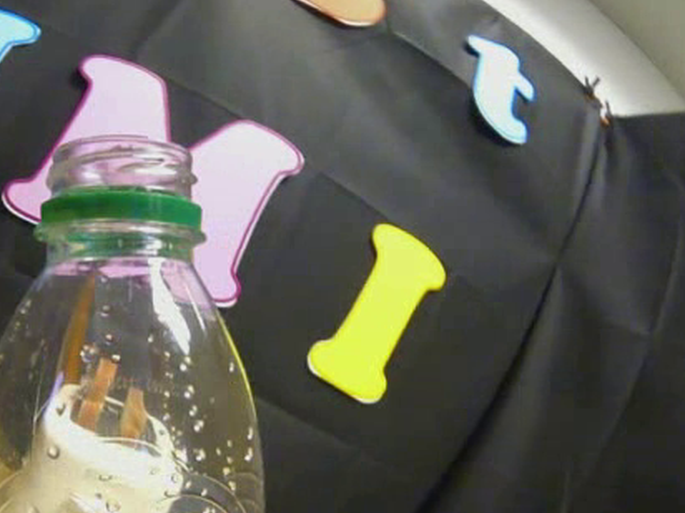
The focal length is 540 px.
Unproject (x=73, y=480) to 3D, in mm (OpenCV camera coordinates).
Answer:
(-41, 41, 72)

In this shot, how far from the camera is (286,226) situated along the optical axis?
2.538 feet

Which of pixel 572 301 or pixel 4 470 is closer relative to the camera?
pixel 4 470

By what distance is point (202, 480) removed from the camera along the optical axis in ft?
0.272

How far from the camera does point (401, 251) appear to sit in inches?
33.63

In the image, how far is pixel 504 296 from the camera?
0.948 m

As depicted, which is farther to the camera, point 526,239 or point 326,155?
point 526,239

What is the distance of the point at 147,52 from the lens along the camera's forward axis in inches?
28.35

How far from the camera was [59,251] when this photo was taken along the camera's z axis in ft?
0.294

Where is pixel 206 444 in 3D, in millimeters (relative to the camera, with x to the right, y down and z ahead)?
(-22, 37, 86)

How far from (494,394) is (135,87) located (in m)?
0.797

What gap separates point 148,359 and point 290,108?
0.771 m

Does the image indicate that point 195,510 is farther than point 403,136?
No

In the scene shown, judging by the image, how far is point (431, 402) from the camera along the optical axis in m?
0.860

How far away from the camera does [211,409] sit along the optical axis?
8.9 cm

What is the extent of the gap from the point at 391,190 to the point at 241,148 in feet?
0.807

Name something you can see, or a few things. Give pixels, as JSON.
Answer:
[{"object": "clear plastic bottle", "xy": [108, 492]}]

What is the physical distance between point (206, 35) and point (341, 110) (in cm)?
23.9
